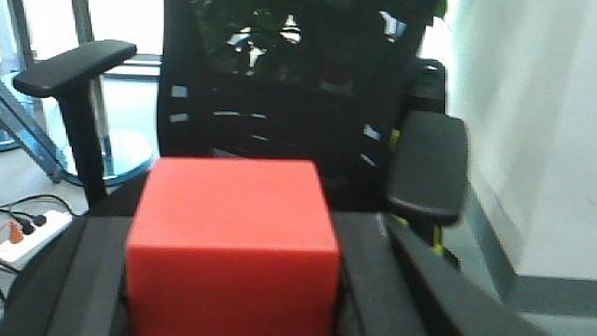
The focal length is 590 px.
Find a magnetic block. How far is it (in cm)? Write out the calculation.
Position in the image: (233, 250)
Edge pixels: (127, 279), (337, 279)
Span in the image = 337 - 127 = 210 px
Physical span: about 2.9 cm
Depth = focal length * physical span / span in the image = 590 * 2.9 / 210 = 8.1 cm
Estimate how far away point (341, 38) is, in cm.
91.3
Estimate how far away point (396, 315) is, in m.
0.077
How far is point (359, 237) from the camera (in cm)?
9.0
